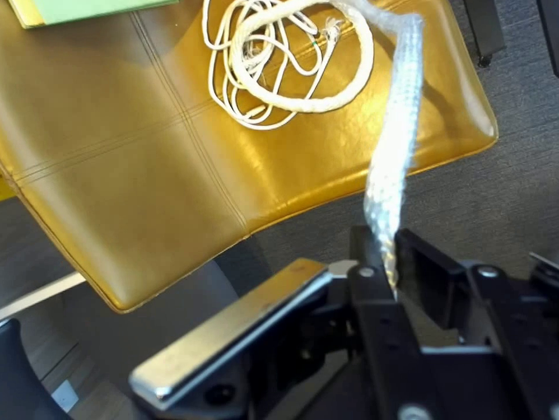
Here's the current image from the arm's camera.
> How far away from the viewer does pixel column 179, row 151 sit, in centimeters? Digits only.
62.5
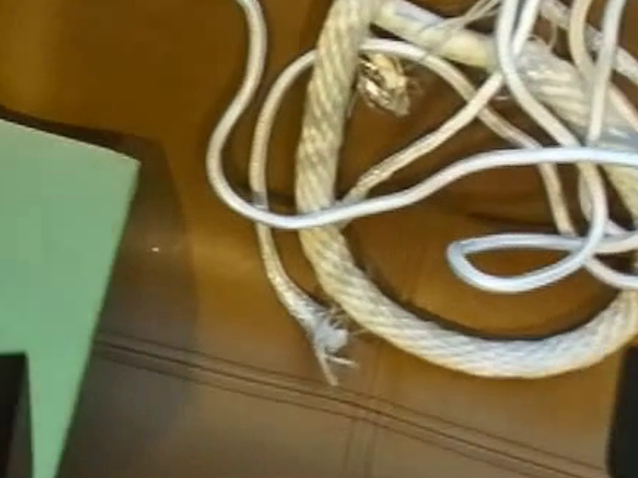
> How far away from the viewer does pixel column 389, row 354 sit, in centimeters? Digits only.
52.5
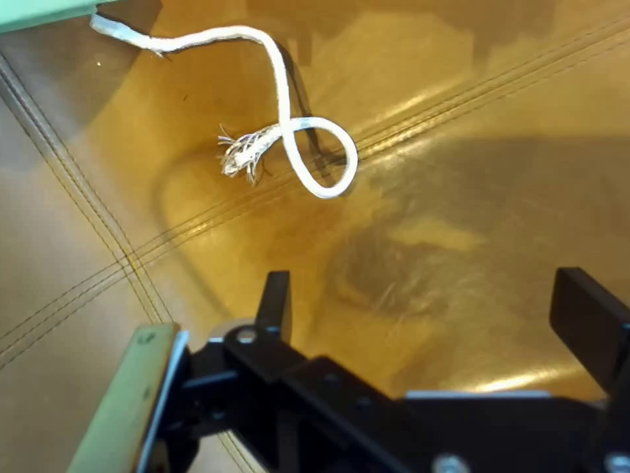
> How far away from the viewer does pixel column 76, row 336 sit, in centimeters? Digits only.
29.3
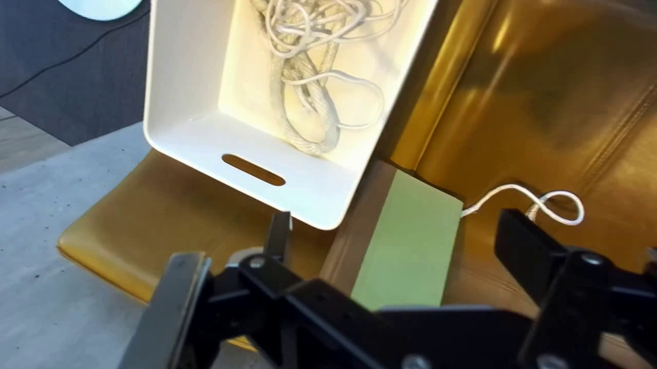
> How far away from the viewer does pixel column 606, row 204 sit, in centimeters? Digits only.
51.5
